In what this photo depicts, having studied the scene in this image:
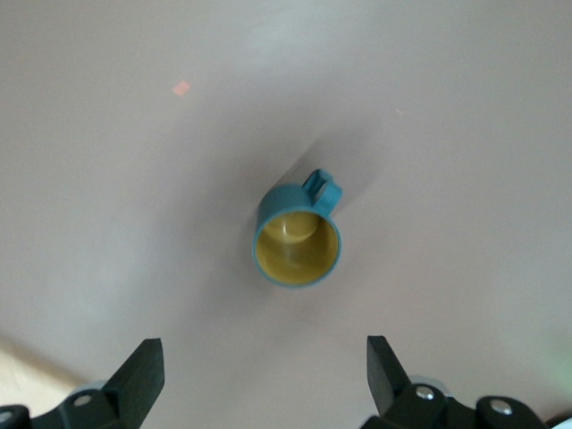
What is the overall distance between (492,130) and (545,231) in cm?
16.1

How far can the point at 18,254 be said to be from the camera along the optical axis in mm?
411

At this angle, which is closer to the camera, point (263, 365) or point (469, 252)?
point (469, 252)

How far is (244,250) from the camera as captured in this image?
42.4 cm

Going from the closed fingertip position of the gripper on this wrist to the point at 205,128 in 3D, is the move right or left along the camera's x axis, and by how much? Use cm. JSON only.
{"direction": "left", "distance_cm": 7.8}

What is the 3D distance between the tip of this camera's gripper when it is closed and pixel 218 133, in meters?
0.263

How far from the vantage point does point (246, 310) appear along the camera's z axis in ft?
1.496

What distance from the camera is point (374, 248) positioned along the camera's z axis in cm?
43.2

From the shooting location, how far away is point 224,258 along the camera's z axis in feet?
1.400

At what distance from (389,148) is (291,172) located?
11.2 cm

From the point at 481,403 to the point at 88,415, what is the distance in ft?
0.365

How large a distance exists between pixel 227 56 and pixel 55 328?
408 millimetres

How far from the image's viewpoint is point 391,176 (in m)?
0.398

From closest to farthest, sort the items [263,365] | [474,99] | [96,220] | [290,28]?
1. [290,28]
2. [474,99]
3. [96,220]
4. [263,365]

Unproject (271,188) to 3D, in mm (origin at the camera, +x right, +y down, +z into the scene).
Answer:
(-19, -32, 397)

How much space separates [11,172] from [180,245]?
0.197 metres

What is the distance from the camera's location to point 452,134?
0.384m

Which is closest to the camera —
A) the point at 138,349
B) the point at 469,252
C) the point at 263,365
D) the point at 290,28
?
the point at 138,349

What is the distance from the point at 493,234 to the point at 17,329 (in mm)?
627

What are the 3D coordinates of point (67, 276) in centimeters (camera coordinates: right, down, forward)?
(-27.4, 7.5, 42.6)

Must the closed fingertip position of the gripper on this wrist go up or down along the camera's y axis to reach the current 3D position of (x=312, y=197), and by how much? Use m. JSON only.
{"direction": "up", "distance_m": 0.079}

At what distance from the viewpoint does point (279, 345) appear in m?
0.480

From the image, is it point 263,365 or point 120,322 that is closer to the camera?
point 120,322

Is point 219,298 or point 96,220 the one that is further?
point 219,298

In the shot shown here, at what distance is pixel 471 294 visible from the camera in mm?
464

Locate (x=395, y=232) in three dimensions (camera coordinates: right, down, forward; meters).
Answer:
(0.132, 0.021, 0.425)

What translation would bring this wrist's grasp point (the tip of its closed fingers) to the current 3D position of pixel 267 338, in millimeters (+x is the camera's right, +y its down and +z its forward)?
(-17, 108, 310)
